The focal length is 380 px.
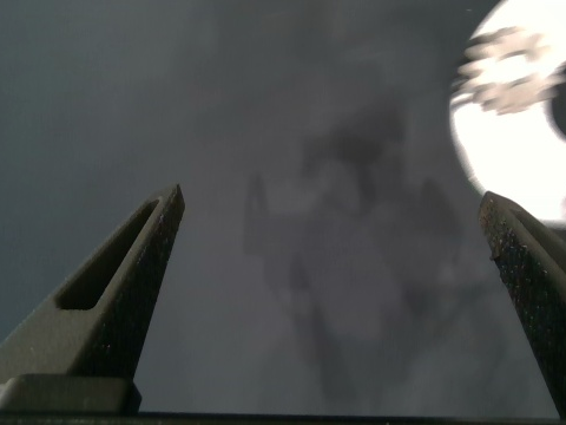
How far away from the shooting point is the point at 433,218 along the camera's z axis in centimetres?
24.1

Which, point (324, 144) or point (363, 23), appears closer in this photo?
point (324, 144)

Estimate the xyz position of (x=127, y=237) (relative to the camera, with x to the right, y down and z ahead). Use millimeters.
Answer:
(-40, 6, 99)

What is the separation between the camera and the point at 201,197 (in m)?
0.254

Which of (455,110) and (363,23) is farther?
(363,23)

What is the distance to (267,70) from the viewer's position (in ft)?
0.949

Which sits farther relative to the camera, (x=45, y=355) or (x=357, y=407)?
(x=357, y=407)

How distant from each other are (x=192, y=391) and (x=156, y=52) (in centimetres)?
24.5

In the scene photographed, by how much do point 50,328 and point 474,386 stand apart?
0.700ft

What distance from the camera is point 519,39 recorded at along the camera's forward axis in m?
0.236

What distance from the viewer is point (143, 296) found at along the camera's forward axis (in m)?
0.096

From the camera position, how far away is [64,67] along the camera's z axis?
0.978 ft

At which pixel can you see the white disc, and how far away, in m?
[512, 130], 0.243 m

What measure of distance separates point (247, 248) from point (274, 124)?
0.092 m

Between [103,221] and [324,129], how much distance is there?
160mm

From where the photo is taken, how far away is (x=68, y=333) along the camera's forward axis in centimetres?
7.2

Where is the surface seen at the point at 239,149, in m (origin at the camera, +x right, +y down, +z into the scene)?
(-0.029, -0.044, 0.266)

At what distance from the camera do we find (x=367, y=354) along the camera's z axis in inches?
8.46
